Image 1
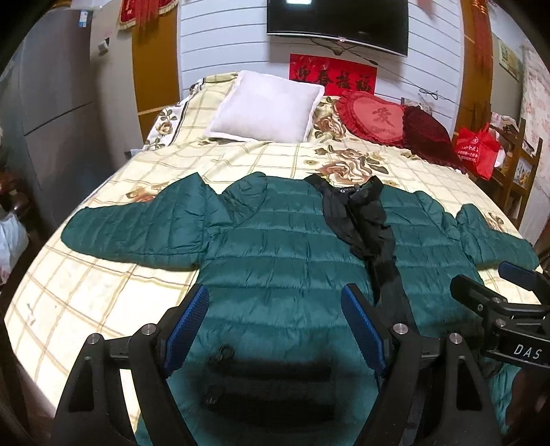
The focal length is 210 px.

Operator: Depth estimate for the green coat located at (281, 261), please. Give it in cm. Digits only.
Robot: 25.7
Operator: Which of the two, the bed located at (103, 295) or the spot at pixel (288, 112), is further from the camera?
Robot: spot at pixel (288, 112)
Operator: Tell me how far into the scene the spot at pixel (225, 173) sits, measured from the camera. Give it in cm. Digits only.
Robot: 51.3
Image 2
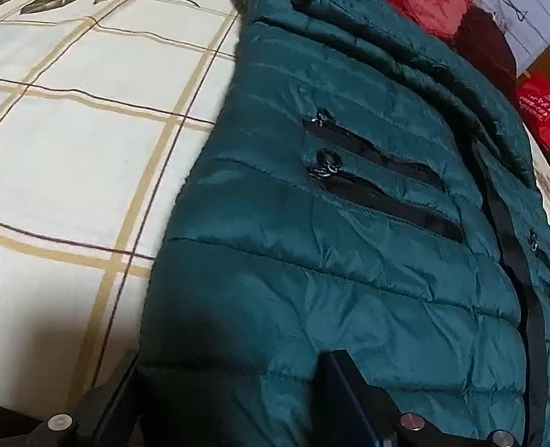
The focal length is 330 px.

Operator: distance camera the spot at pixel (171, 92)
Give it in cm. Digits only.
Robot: 19.7
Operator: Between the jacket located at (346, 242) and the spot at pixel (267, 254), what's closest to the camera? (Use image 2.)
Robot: spot at pixel (267, 254)
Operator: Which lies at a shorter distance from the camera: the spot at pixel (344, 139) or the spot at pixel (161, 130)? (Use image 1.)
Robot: spot at pixel (161, 130)
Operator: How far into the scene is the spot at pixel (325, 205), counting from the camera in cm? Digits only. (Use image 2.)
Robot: 14.6
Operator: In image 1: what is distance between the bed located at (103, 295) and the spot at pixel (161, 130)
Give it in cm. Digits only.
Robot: 81.7
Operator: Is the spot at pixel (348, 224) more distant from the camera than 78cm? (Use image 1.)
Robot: nope
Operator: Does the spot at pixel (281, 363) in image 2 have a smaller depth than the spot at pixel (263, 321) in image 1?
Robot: yep
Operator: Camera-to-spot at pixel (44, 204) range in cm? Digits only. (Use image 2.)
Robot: 12.6
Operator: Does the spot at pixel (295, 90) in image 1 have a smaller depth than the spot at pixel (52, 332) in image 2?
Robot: nope
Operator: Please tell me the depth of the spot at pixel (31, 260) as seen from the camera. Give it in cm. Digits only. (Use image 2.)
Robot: 11.1
